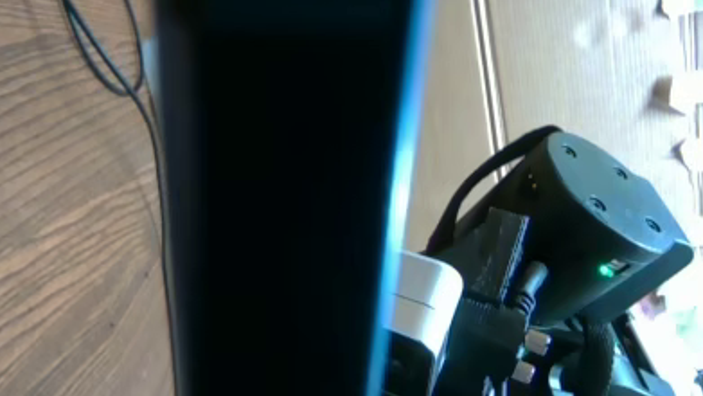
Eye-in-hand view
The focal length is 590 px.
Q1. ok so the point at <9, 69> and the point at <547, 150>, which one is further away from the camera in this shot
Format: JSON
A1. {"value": "point at <9, 69>"}

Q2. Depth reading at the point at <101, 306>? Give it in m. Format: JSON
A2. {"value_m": 0.381}

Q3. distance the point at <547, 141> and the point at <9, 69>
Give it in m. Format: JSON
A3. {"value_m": 0.295}

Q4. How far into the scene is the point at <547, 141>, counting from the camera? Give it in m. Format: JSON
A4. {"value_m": 0.231}

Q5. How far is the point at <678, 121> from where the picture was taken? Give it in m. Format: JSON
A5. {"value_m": 1.047}

